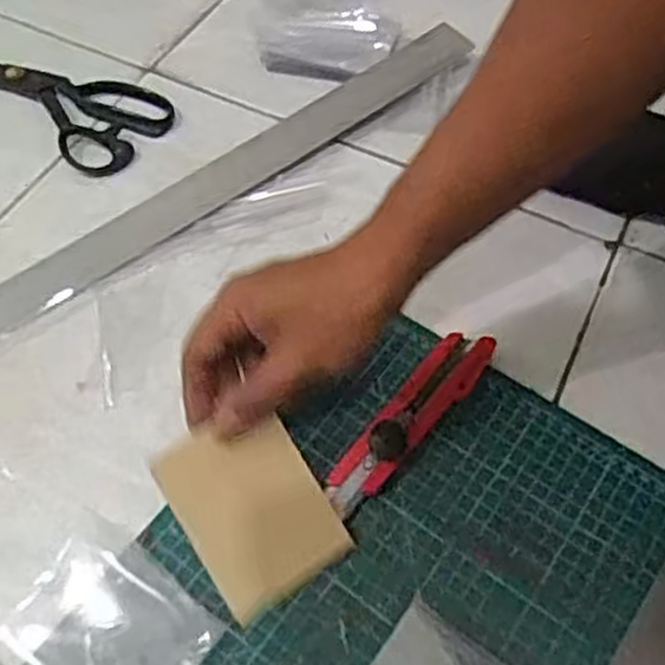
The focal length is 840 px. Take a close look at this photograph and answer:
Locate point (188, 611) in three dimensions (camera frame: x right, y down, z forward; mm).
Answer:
(-72, 140, 452)

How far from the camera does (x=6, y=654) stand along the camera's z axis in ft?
1.467

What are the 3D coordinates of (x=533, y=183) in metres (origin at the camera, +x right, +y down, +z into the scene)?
(0.105, -0.077, 0.425)

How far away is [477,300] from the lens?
0.548 meters

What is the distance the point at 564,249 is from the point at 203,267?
0.816ft

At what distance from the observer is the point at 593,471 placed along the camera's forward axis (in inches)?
19.12

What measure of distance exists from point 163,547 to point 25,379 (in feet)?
0.459

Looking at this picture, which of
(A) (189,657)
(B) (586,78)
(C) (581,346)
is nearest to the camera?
(B) (586,78)

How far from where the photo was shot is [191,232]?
58.3 centimetres

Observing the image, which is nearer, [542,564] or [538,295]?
[542,564]

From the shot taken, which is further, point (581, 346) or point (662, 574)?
point (581, 346)

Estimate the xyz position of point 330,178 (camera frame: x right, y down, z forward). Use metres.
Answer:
(-0.002, -0.113, 0.609)

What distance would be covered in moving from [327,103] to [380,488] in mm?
310

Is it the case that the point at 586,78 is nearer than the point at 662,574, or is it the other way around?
the point at 586,78

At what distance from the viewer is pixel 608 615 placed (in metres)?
0.443

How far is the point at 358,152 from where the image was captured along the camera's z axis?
2.052ft

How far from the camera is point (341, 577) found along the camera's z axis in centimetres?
45.9

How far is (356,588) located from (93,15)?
1.713 feet

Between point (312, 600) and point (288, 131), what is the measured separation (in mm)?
339

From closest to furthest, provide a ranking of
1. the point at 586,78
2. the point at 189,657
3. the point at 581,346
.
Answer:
the point at 586,78, the point at 189,657, the point at 581,346

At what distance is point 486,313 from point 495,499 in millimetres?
123

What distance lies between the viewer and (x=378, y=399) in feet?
1.679

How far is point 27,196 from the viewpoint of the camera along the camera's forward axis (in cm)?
60.0
